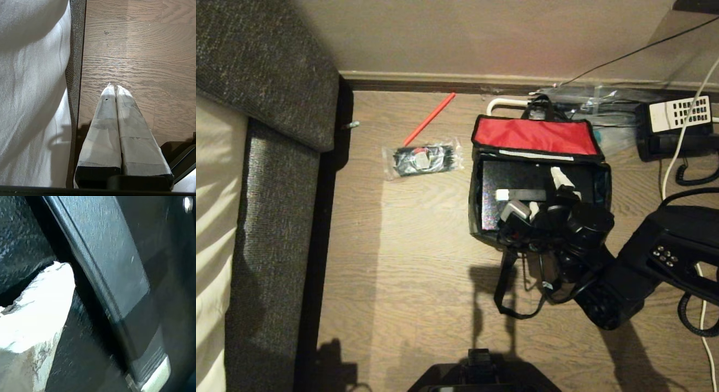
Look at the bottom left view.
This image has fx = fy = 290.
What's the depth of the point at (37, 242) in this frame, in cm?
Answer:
Close to 12.9 centimetres.
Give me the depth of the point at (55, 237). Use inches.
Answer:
Estimated at 5.3 inches.
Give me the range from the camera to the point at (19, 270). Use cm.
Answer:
I'd estimate 12.5 centimetres.
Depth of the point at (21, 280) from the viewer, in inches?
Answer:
Approximately 5.0 inches.
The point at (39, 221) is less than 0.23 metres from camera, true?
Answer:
Yes.
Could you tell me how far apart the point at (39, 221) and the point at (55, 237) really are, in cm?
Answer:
Approximately 1.0 centimetres.
